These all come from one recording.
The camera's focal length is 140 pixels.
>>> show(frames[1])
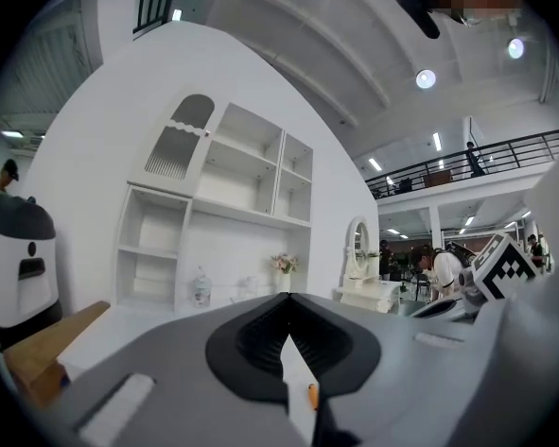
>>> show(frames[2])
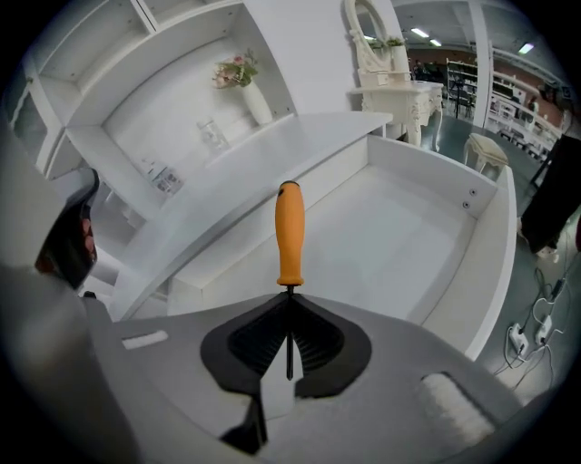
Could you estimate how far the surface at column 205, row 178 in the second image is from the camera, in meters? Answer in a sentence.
The camera is 0.342 m from the surface at column 205, row 178 in the second image.
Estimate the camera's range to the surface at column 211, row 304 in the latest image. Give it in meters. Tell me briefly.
0.232 m, roughly.
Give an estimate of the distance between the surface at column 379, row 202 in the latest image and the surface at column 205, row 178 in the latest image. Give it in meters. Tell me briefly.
0.436 m or so.
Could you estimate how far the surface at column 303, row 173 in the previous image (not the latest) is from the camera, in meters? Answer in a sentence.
The camera is 1.050 m from the surface at column 303, row 173 in the previous image (not the latest).
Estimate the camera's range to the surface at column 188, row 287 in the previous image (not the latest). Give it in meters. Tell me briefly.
Maybe 0.689 m.
